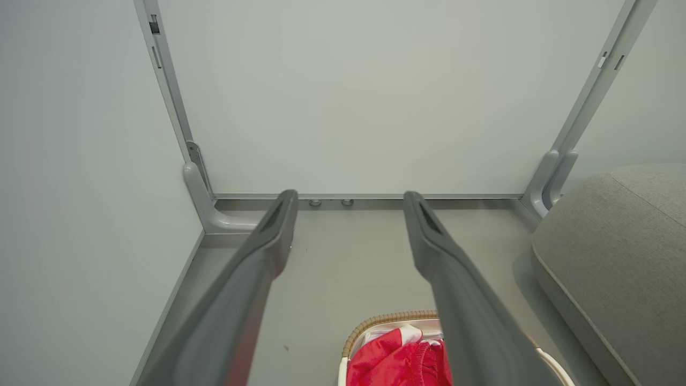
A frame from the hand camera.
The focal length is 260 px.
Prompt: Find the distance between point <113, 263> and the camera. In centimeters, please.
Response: 33.6 cm

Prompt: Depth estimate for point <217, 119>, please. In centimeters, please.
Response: 60.0 cm

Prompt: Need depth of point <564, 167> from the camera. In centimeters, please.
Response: 75.6 cm

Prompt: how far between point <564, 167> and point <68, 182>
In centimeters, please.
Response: 107.9 cm

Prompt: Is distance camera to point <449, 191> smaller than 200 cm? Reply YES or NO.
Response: YES

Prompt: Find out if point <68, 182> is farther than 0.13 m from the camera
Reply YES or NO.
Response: YES

